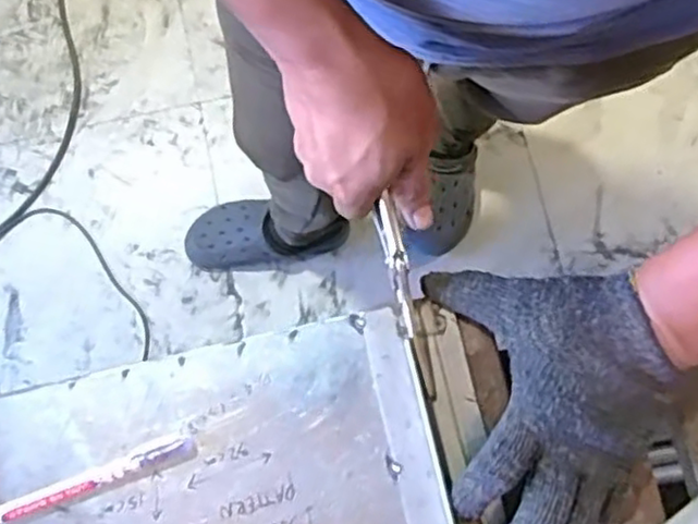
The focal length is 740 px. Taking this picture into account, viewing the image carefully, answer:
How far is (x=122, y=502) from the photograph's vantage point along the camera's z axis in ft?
1.573

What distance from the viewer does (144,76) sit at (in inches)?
55.98

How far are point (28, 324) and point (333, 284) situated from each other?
0.561m

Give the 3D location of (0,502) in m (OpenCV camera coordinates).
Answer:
(-0.225, 0.154, 0.481)

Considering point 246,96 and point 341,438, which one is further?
point 246,96

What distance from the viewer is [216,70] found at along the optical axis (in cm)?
143.0

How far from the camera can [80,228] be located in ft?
4.507

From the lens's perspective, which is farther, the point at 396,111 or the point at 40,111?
the point at 40,111

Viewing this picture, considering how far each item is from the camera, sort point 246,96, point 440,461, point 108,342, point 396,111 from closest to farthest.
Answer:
point 396,111 → point 440,461 → point 246,96 → point 108,342

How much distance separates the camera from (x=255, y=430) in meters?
0.488

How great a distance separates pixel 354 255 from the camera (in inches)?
53.07

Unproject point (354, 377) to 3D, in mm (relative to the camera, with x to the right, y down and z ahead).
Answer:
(3, 75, 493)

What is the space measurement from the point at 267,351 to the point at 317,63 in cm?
19.8

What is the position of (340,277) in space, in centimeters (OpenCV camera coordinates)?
(-1.7, 2.6, 134.9)

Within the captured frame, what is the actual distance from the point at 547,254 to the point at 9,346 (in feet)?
3.276

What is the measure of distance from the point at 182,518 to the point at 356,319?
0.168 meters

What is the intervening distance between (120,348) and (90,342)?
54 mm

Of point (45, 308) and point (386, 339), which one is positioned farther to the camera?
point (45, 308)

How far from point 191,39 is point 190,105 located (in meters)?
0.135

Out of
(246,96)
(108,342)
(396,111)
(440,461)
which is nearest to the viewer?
(396,111)

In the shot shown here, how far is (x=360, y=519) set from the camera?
0.478 metres

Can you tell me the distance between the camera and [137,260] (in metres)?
1.371

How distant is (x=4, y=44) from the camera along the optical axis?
1.424 m
